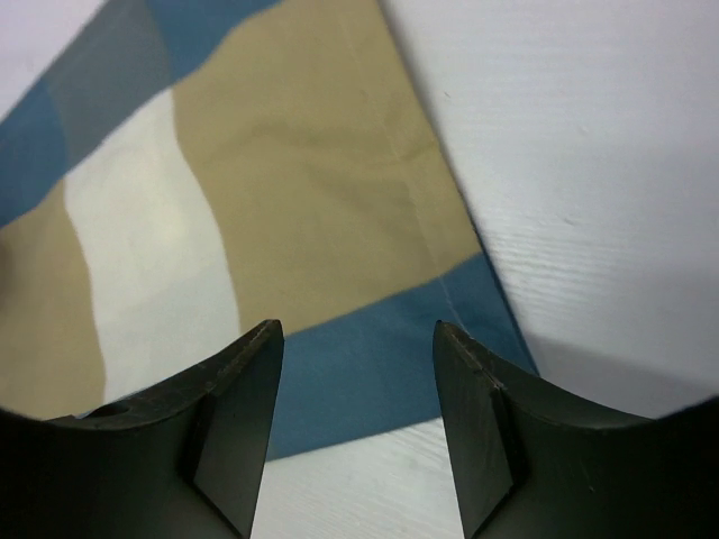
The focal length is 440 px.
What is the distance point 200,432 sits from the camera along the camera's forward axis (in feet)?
0.250

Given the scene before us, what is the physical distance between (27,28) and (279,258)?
0.372 m

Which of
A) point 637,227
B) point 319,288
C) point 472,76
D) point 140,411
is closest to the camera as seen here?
point 140,411

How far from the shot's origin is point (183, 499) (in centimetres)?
7.0

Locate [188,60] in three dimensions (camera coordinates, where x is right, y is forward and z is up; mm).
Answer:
(-113, 295, 140)

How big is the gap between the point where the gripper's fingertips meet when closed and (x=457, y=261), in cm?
7.6

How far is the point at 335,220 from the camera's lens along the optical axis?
0.236 metres

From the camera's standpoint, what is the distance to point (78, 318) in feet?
1.099

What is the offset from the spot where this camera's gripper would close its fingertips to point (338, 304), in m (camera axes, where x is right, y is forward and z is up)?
(-0.009, 0.085, 0.001)

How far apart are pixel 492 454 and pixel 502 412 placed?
0.010 meters

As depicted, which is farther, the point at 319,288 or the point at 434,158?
the point at 319,288

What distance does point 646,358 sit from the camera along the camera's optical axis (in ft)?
0.552

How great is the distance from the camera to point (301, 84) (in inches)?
9.83

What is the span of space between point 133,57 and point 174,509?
13.65 inches

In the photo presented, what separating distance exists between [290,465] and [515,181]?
0.189 m

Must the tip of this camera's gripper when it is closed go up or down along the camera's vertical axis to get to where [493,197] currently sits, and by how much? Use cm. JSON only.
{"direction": "up", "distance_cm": 5.3}

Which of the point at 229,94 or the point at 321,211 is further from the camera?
the point at 229,94

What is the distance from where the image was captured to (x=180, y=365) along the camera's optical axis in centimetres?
28.5

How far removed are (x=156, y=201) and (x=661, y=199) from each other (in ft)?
0.942

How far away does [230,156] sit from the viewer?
272mm

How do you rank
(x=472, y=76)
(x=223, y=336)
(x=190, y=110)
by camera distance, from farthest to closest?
(x=190, y=110) > (x=223, y=336) > (x=472, y=76)

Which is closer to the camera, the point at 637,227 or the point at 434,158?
the point at 637,227

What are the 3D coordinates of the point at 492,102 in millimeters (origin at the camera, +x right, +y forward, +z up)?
(62, 201, 75)

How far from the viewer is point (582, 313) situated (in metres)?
0.180

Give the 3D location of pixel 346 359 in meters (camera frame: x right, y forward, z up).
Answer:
(-0.005, 0.230, -0.048)

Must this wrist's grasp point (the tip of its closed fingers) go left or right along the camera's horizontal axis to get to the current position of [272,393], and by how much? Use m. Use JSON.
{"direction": "left", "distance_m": 0.025}

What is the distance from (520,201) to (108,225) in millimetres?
286
